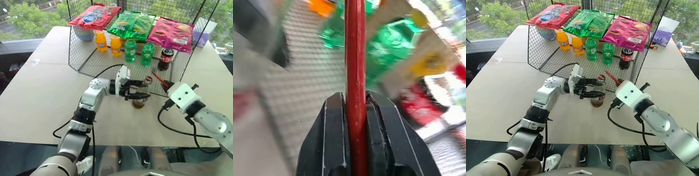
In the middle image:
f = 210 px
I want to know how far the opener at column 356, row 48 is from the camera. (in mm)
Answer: 76
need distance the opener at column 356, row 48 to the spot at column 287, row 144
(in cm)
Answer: 18.5
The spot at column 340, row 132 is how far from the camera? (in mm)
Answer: 67
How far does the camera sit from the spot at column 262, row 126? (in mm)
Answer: 219
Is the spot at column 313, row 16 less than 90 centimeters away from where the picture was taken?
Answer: Yes.
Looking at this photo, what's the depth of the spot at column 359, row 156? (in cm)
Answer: 6.9
